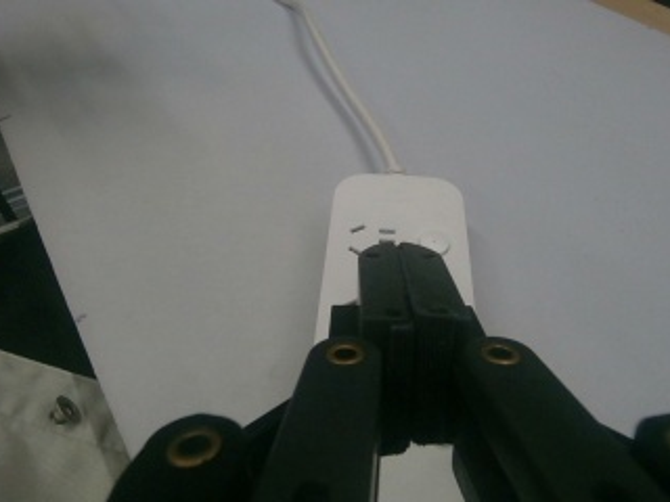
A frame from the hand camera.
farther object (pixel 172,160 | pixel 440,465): Pixel 172,160.
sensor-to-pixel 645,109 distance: 13.0 in.
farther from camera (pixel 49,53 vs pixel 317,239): Pixel 49,53.
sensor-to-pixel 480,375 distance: 2.5 in.
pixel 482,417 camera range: 2.4 in.
